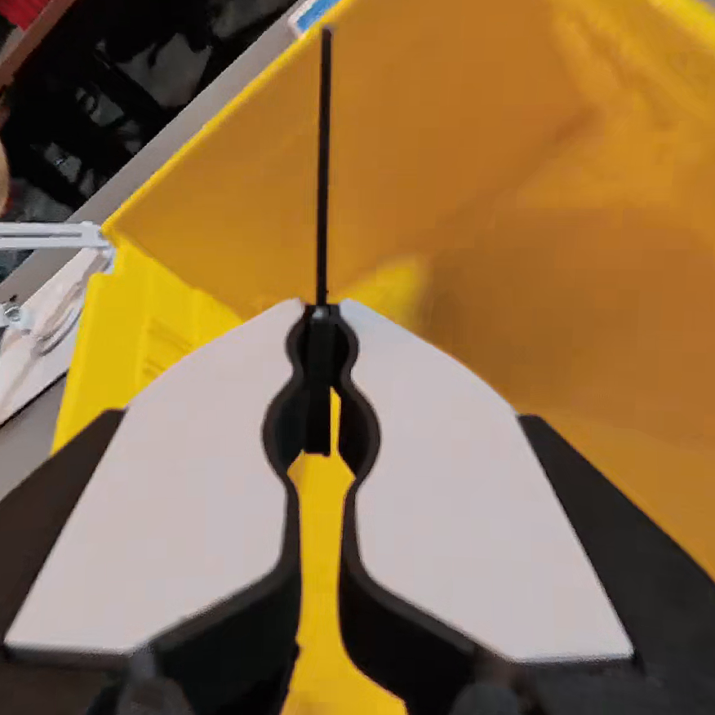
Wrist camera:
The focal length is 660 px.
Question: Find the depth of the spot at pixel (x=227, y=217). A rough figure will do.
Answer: about 30 centimetres

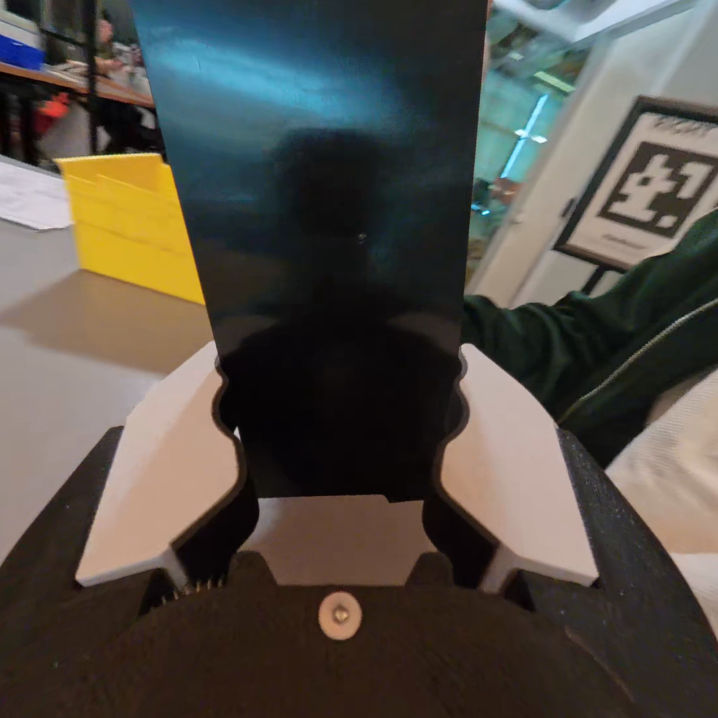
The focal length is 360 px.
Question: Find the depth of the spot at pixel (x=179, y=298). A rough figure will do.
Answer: about 39 centimetres

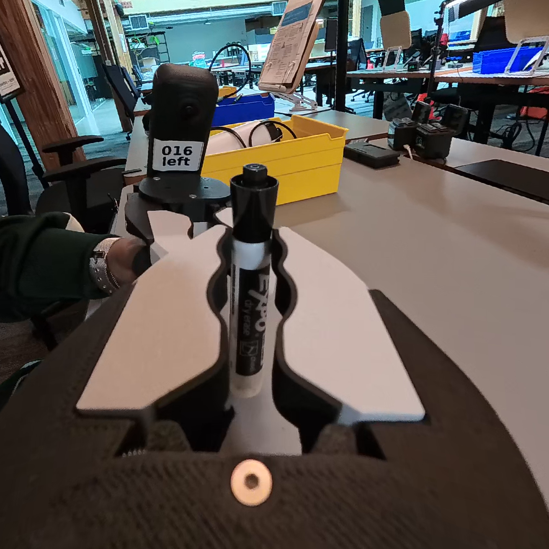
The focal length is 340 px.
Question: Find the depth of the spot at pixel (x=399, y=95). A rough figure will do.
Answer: about 321 centimetres

